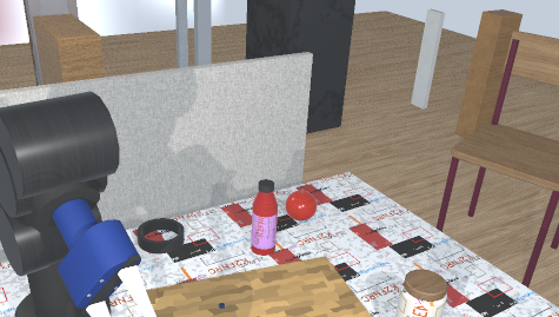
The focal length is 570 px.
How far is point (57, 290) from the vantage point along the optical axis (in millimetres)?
828

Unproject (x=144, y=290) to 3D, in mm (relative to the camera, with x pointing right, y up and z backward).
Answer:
(-157, -153, -651)

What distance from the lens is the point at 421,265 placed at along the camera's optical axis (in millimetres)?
1105

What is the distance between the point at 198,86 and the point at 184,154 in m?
0.174

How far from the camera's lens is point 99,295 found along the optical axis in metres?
0.684

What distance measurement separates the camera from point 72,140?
2.183 ft

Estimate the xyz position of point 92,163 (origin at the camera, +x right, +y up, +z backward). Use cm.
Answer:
(-22.6, -0.6, -69.0)

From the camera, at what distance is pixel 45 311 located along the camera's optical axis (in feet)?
2.770

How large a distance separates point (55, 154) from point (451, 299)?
0.718 metres

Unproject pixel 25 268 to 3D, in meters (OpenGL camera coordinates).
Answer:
(-0.347, -0.149, -0.768)

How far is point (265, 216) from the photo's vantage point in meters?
1.067

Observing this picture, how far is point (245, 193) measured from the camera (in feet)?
5.165

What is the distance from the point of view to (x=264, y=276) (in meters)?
1.041

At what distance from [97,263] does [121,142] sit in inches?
27.35

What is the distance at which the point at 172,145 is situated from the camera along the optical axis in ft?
4.552
